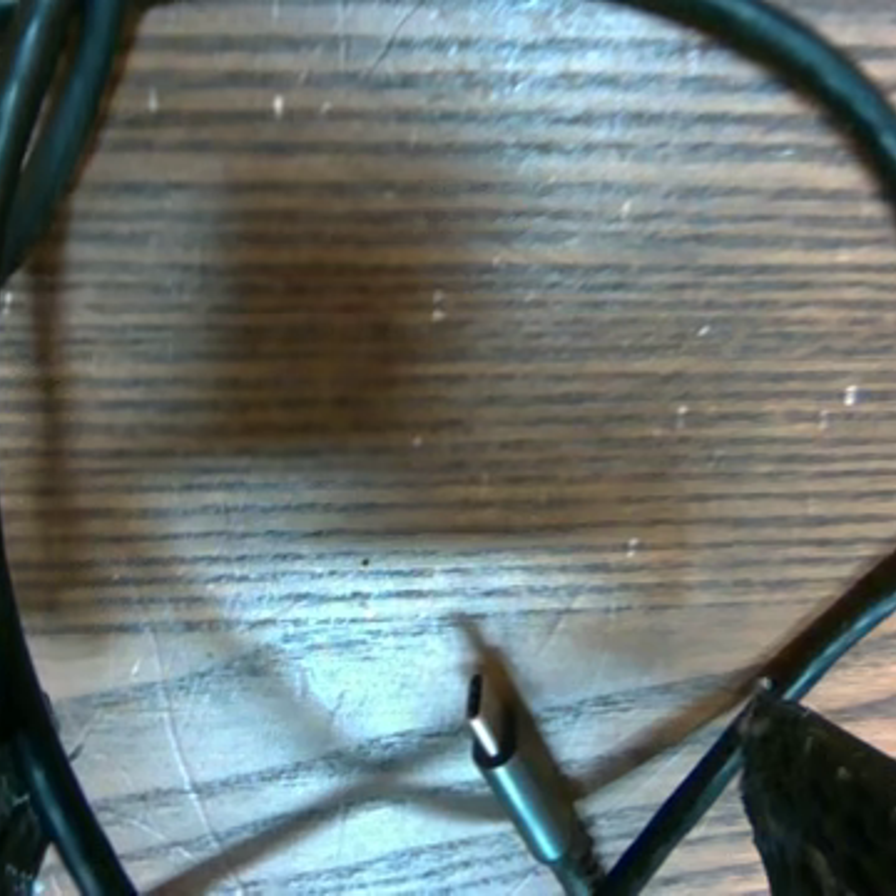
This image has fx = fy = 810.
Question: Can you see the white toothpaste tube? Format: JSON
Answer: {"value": false}

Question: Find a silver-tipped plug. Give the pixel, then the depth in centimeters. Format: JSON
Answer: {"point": [513, 762], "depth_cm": 11.5}

